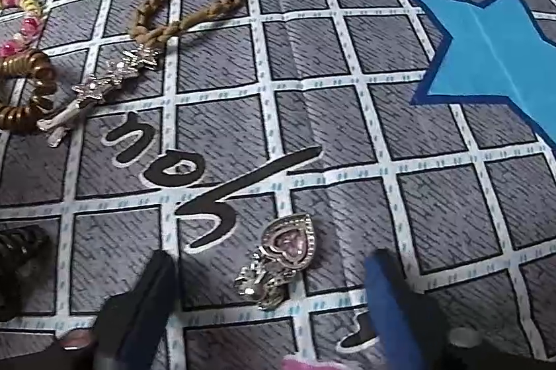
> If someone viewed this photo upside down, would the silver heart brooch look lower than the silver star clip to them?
no
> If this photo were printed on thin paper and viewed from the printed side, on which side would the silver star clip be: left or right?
left
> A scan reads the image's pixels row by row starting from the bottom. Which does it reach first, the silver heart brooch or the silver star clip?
the silver heart brooch
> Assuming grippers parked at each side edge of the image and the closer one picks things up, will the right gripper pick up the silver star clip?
no
